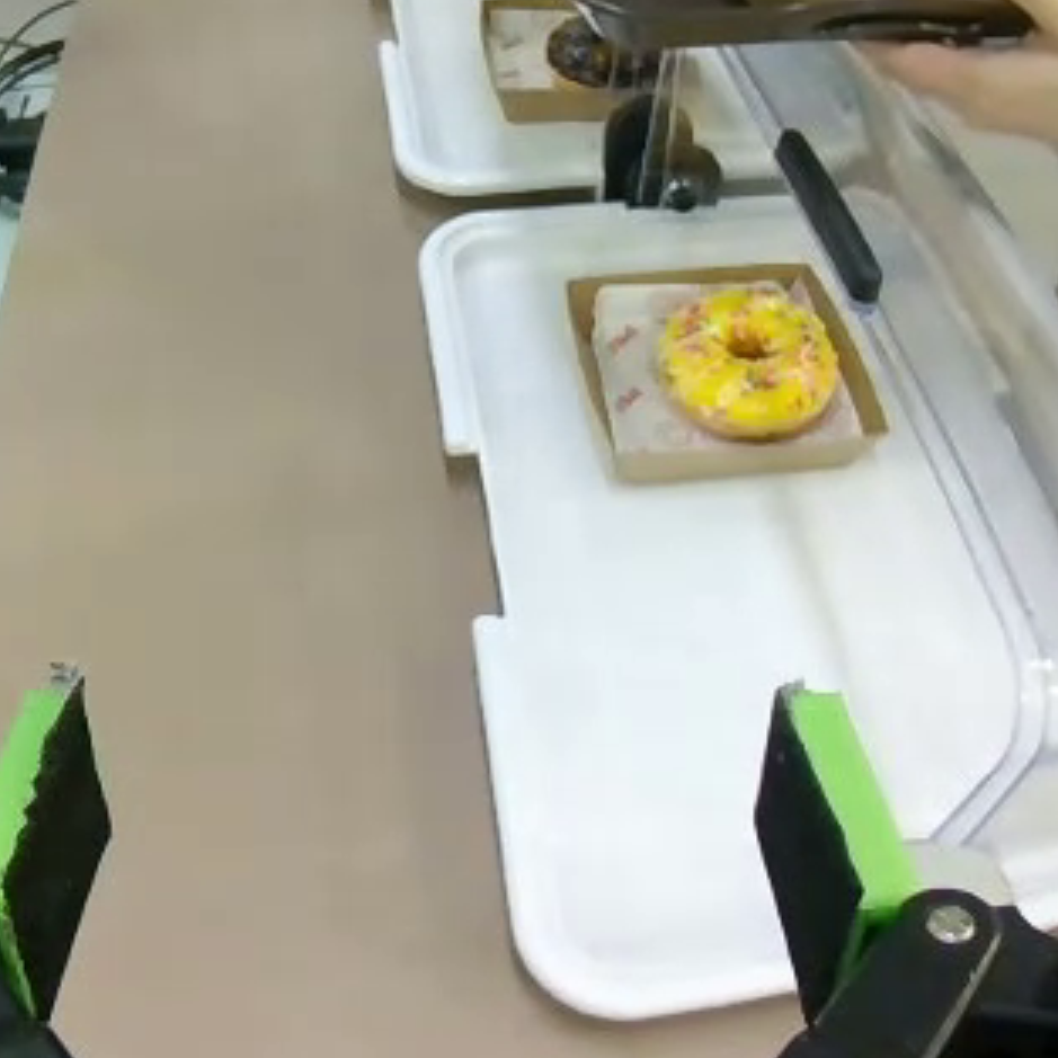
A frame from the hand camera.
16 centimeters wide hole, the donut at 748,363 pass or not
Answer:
Yes.
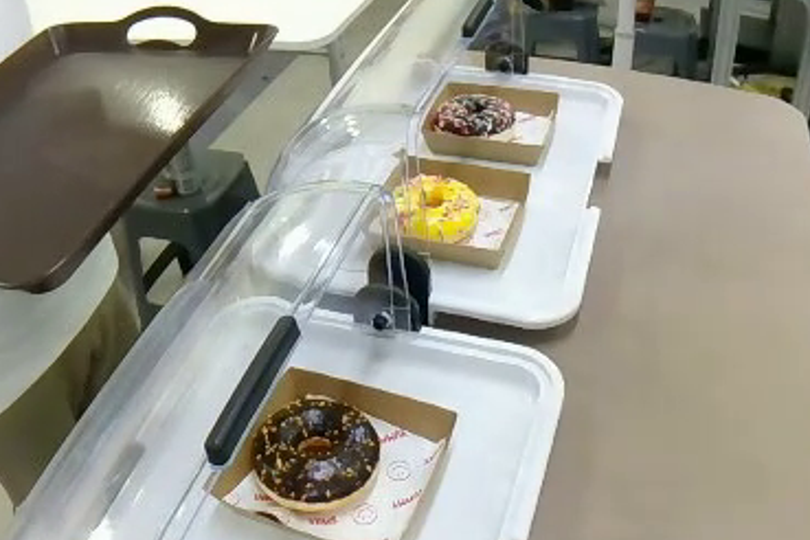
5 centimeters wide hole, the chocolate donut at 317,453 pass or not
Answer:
No.
